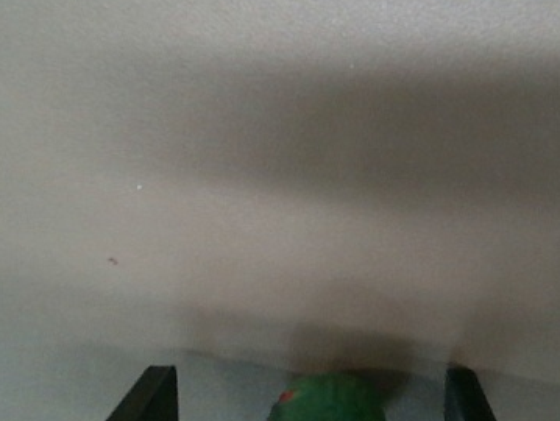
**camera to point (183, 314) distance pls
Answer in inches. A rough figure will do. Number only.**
6

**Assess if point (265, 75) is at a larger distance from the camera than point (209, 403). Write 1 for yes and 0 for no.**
0

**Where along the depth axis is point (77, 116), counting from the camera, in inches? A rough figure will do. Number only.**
6

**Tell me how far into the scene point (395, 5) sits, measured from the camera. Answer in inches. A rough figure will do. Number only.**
5

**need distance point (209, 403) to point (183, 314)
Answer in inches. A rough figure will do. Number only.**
1

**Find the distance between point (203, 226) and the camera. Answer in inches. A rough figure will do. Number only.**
6

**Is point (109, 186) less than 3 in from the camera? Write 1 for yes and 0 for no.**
0

